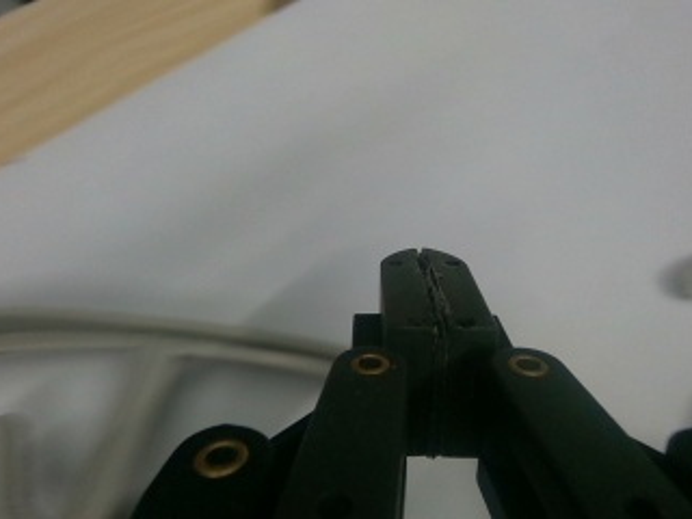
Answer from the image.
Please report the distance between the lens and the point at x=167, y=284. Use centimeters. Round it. 16 cm
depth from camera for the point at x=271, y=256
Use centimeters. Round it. 16 cm
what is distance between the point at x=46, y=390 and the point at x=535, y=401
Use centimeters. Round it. 13 cm
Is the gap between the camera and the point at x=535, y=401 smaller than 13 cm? Yep
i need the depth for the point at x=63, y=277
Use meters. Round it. 0.16 m
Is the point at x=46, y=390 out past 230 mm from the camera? Nope
